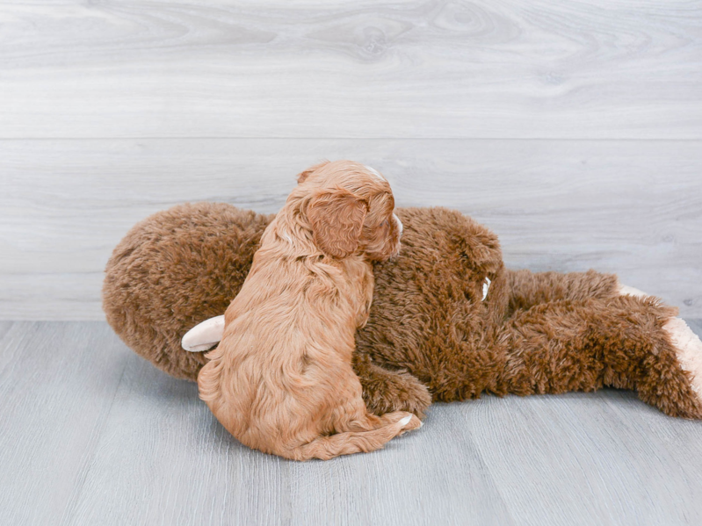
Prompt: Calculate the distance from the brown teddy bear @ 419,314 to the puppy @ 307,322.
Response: Approximately 145 mm

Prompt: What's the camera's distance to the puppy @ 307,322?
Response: Approximately 774 mm

